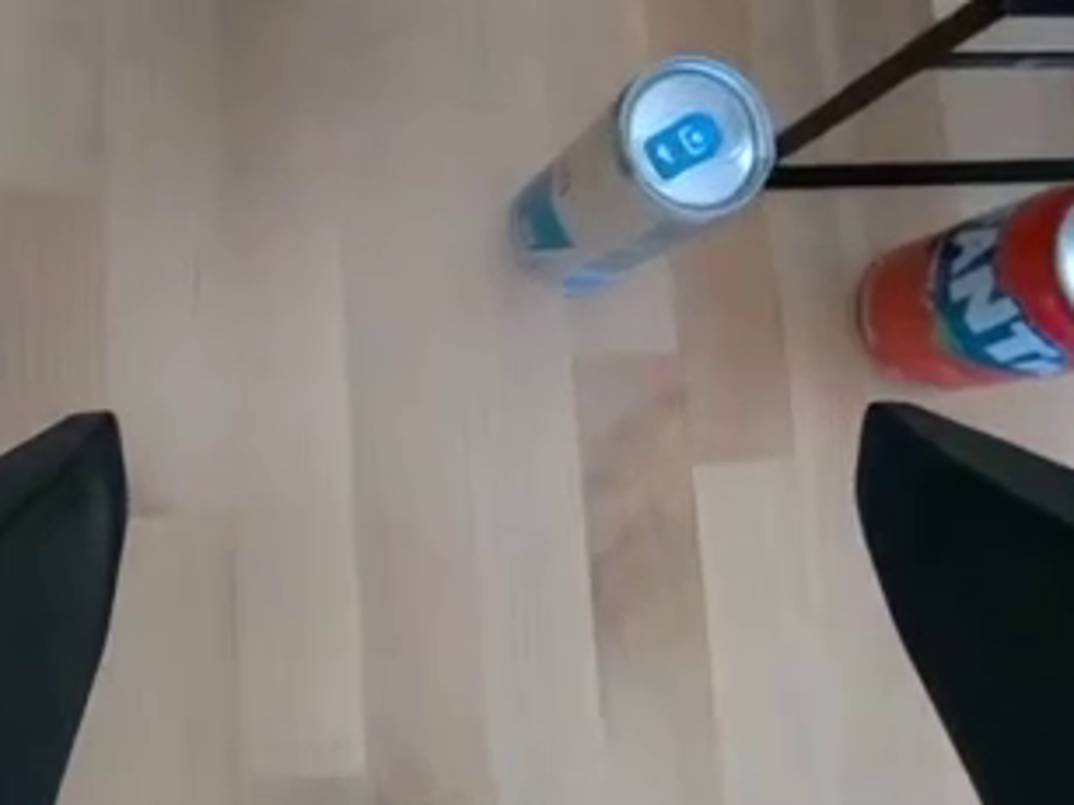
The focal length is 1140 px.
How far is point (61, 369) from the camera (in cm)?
43.9
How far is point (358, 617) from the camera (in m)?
0.438
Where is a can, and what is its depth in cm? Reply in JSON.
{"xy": [1051, 288], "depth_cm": 38.0}
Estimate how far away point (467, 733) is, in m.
0.436
